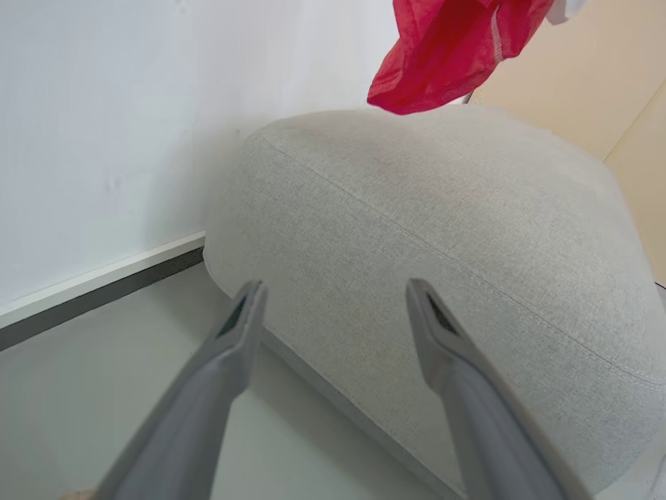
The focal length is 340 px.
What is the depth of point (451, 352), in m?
0.08
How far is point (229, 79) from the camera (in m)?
0.49
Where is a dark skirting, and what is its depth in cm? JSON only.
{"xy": [19, 324], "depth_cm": 43.1}
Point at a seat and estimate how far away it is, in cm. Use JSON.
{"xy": [439, 204], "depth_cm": 35.5}
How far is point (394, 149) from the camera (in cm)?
41.3
